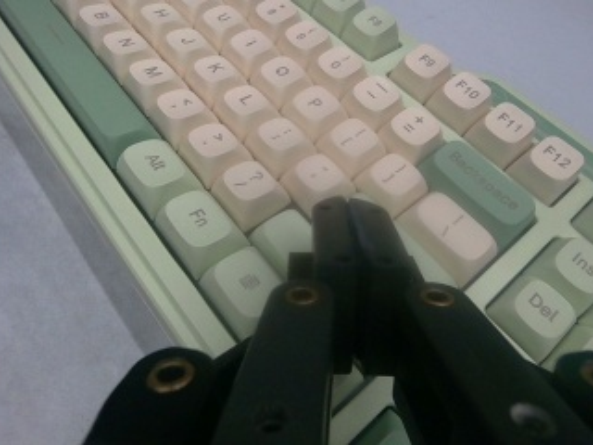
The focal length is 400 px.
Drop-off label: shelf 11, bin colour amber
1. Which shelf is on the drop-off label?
Shelf 11
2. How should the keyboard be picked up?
Hold it by the sides of its case and keep it level, without pulling on the keycaps.
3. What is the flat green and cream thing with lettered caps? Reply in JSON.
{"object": "keyboard"}
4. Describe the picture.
A black gripper is held over a green and cream keyboard resting on a pale greyish surface.
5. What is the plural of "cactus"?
Cacti or cactuses
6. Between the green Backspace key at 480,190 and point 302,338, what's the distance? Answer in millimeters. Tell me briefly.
~84 mm
